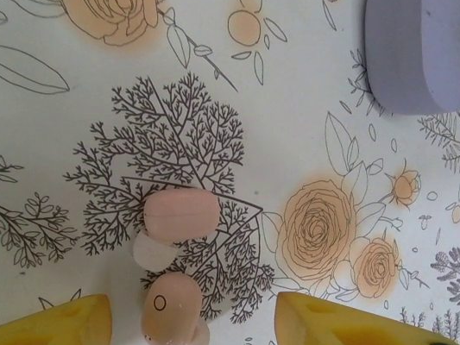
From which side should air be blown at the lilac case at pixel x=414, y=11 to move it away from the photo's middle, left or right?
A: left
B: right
A
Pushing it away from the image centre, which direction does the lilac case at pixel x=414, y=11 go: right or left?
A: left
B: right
B
